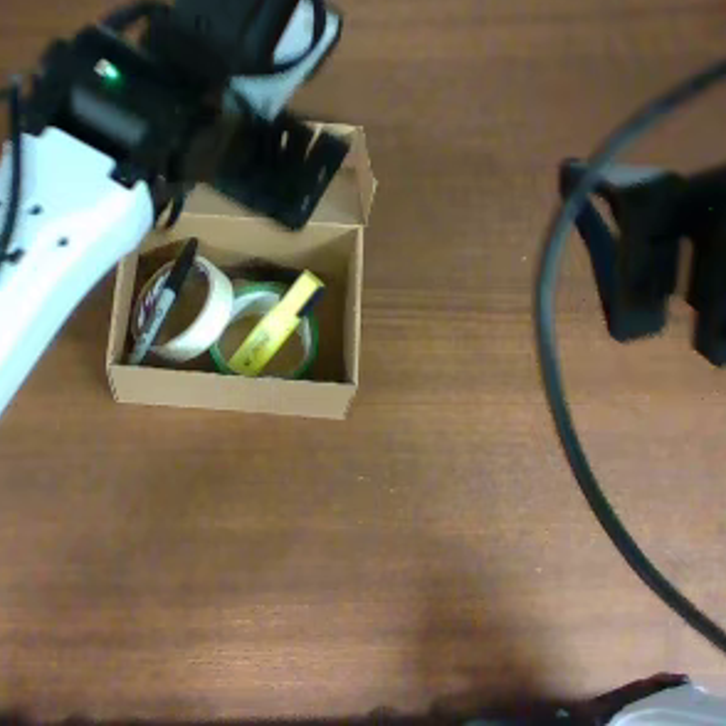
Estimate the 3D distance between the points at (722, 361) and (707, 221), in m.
0.055
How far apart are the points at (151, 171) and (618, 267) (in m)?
0.193
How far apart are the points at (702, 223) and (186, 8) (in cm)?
26.5
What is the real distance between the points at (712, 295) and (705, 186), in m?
0.038
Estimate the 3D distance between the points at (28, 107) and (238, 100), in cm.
15.8
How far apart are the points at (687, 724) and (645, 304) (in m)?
0.323
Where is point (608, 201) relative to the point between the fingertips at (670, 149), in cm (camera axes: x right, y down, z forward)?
-5.0, 2.7, -6.8
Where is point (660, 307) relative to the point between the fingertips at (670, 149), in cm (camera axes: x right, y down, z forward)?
-2.7, 6.5, -5.8
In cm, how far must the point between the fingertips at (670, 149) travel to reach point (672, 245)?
9.6
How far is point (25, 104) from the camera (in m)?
0.488
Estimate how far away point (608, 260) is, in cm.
43.3
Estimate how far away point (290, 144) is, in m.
0.658
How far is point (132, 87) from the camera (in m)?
0.489
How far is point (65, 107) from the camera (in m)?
0.487
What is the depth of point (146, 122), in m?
0.483
